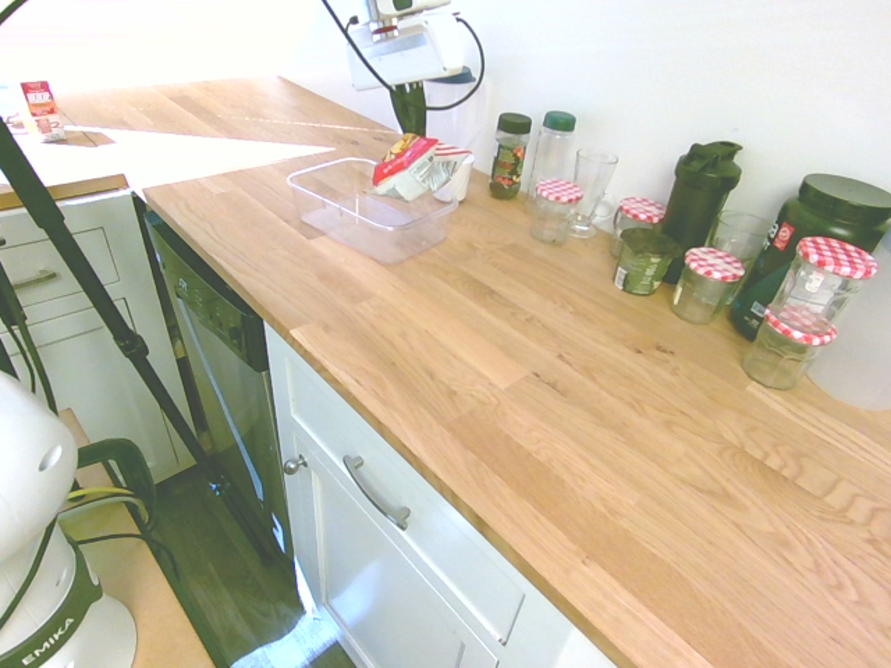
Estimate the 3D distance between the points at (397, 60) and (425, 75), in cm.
5.3
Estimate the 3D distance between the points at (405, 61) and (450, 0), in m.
0.091
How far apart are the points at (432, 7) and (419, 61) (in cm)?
6.4
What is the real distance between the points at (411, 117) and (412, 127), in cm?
1.3
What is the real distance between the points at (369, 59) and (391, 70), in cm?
4.6
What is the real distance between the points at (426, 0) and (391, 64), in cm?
10.6
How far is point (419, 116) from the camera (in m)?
0.763
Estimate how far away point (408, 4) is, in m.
0.651
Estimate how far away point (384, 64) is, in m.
0.742
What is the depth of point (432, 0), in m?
0.650
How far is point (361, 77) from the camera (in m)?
0.784
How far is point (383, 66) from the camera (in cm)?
74.5
